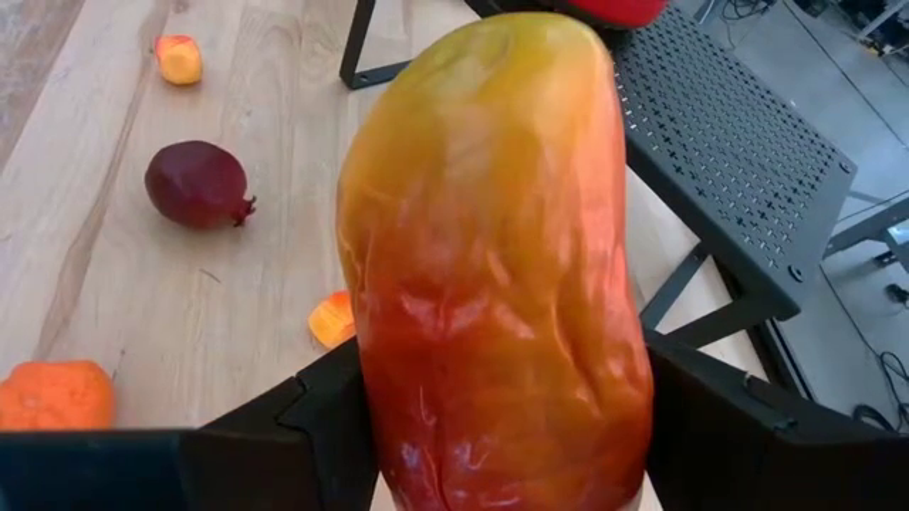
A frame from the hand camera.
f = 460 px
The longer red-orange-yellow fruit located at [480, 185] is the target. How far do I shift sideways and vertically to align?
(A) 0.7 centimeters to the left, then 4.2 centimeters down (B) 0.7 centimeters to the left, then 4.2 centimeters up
B

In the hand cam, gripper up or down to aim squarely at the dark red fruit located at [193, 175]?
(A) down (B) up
B

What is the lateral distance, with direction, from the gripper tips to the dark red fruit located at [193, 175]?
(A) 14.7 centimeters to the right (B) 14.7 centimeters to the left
B

